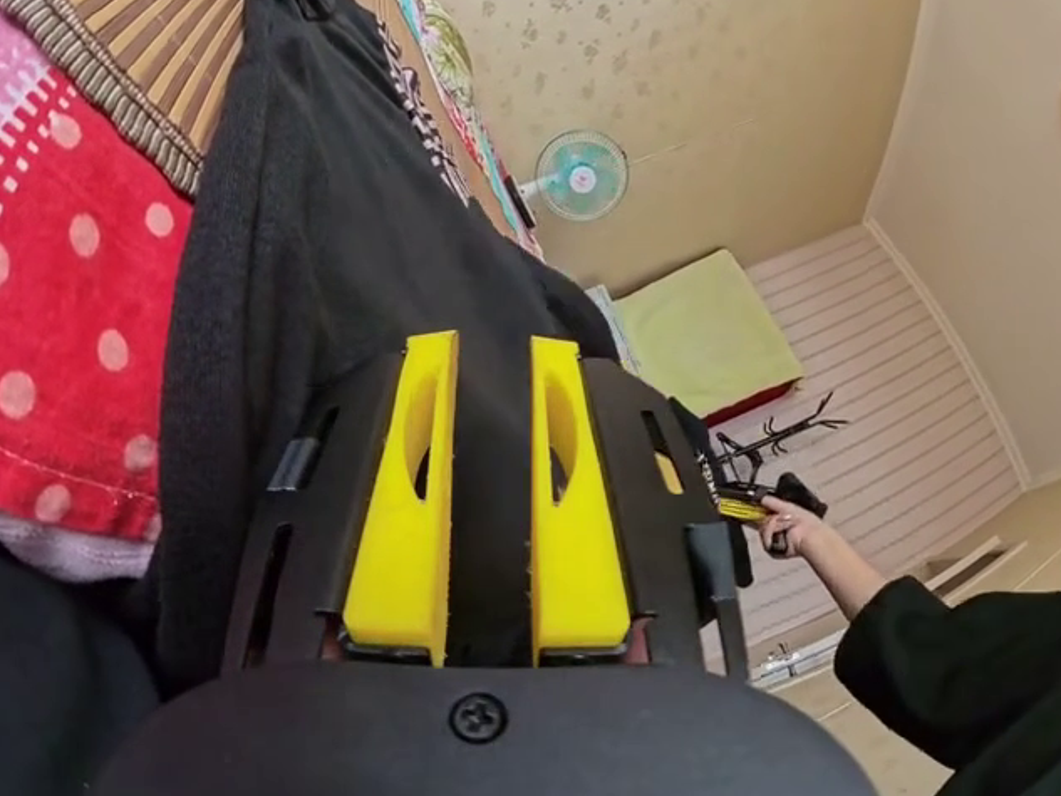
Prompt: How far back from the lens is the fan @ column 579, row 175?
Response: 204.1 centimetres

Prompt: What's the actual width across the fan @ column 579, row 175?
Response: 40.4 centimetres

